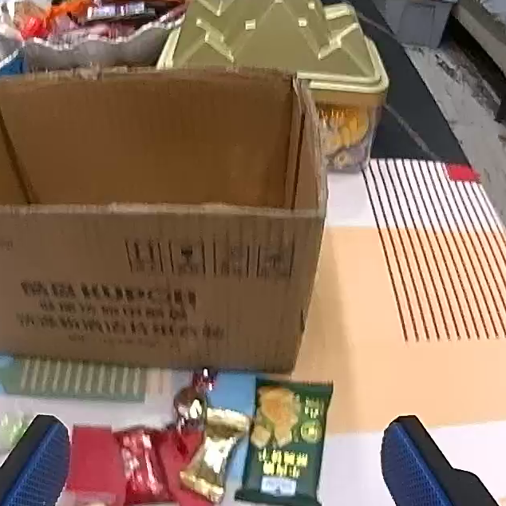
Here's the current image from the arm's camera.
open gripper how much for the green cracker packet? Reply in plain English. 4.7cm, roughly.
Depth of the green cracker packet from the viewer? Reply in plain English. 30.5cm from the camera.
Compute the depth of the cardboard box at column 96, row 215 in camera coordinates. Reply in plain English. That's 22.5cm.
